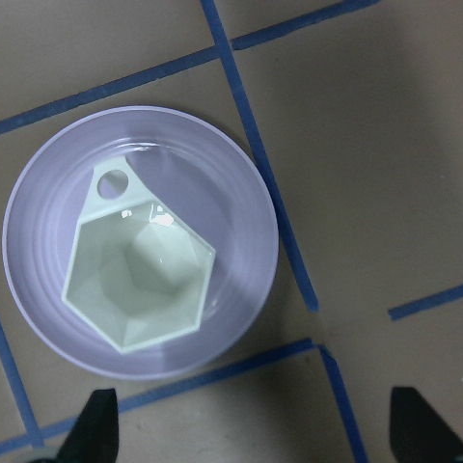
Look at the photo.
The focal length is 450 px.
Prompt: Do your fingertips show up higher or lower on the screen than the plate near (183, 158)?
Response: lower

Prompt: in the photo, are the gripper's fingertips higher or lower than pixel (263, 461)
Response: higher

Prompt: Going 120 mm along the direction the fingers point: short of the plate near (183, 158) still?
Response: yep

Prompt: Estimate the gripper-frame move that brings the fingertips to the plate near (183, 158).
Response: left by 41 mm, up by 95 mm, forward by 191 mm

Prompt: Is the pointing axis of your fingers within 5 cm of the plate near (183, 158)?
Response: nope

